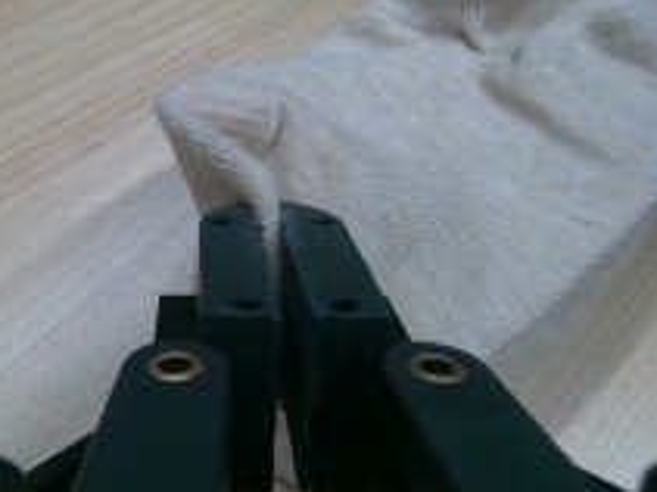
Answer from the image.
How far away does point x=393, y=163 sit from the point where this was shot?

Point x=393, y=163 sits about 12.0 cm away.

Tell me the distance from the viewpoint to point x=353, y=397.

Estimated at 7.9 cm.

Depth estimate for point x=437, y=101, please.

It's 14.0 cm away.

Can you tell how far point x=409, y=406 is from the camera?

Looks like 6.8 cm.

